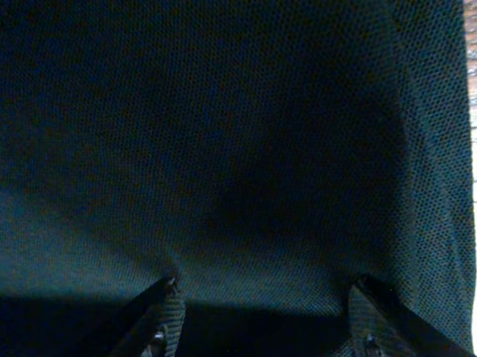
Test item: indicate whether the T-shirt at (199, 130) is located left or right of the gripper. Confirmed: left.
